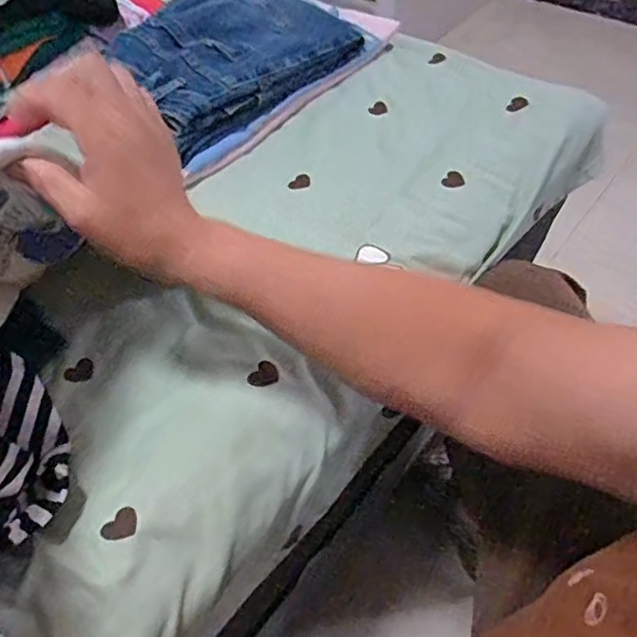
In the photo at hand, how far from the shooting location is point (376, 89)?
733 millimetres

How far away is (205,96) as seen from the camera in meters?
0.637

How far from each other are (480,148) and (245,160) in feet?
0.813

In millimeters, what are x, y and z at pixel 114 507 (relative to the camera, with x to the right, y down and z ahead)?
(-147, 135, 424)

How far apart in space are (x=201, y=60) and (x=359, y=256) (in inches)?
11.65

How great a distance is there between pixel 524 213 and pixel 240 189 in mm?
290

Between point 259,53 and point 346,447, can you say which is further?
point 259,53

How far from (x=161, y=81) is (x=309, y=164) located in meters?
0.184

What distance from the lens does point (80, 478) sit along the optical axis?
0.441 m

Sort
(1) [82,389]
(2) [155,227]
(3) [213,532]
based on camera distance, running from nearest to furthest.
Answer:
(2) [155,227]
(3) [213,532]
(1) [82,389]

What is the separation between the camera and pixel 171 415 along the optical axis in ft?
1.547

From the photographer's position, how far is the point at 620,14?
71.71 inches

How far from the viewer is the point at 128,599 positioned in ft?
1.314

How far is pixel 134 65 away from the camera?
2.146 feet

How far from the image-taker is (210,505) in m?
0.441

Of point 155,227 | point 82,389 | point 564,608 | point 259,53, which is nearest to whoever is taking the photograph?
point 564,608

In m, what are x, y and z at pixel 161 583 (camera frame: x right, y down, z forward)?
(-0.109, 0.183, 0.411)

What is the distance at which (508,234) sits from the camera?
24.08 inches

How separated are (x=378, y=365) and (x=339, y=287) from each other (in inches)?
2.19

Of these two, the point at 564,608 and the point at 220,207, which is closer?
the point at 564,608

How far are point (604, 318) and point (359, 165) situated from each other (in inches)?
36.58

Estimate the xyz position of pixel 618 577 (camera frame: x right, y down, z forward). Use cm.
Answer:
(15.9, 13.8, 33.2)

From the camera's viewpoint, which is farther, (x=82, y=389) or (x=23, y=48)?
(x=23, y=48)
